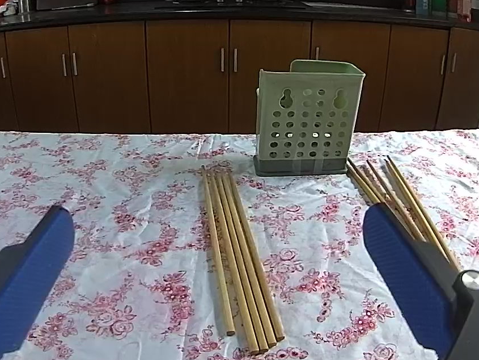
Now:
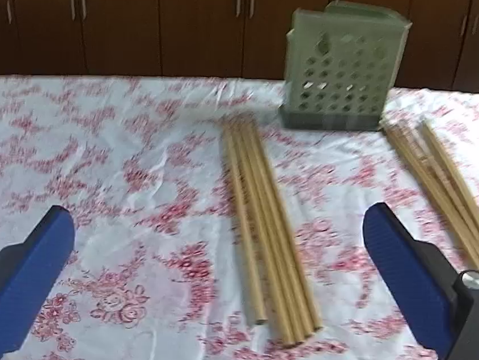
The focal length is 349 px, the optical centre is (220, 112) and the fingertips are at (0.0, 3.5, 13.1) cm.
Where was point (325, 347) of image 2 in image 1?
[288, 354]
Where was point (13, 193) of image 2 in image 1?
[18, 233]
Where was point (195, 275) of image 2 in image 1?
[175, 297]
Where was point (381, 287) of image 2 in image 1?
[341, 303]
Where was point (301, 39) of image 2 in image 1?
[267, 95]
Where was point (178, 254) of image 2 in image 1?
[161, 281]
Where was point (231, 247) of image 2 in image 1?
[206, 275]
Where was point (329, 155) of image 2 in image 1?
[296, 196]
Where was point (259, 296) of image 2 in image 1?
[230, 313]
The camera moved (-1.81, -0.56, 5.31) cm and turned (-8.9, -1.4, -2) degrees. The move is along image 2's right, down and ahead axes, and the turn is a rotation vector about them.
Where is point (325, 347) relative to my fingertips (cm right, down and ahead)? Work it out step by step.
Same point in image 1: (288, 354)
Lens distortion: significant, but it mostly cancels in the depth
Corrected for the turn = (288, 354) rotated by (8.9, 1.4, 2) degrees = (284, 284)
Parallax in y = 284 − 347 = -63 px
Pixels from centre = 284 − 112 = 172 px
Depth = (focal length × move down − pixels from centre × move ahead) ÷ parallax = (349 × (-0.56) − 172 × 5.31) ÷ (-63) = (-195.44 − 913.32) ÷ (-63) = -1108.76 ÷ (-63) = 17.6 cm
Right of the camera ≈ 6.6 cm
Down from the camera ≈ 14.8 cm
Offset = (right, down, depth) − fingertips = (6.6, 14.8, 17.6) − (0.0, 3.5, 13.1) = (6.6, 11.3, 4.5) cm
If I closed now, would that point be between the fingertips? no
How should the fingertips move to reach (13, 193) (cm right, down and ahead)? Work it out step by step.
Same point in image 1: (18, 233)
Lens distortion: too large to triangulate
Depth ≈ 29.3 cm
Right of the camera ≈ -20.4 cm
Down from the camera ≈ 8.0 cm
Offset = (right, down, depth) − fingertips = (-20.4, 8.0, 29.3) − (0.0, 3.5, 13.1) = (-20.4, 4.5, 16.2) cm
If I closed now, would that point be between the fingertips? no
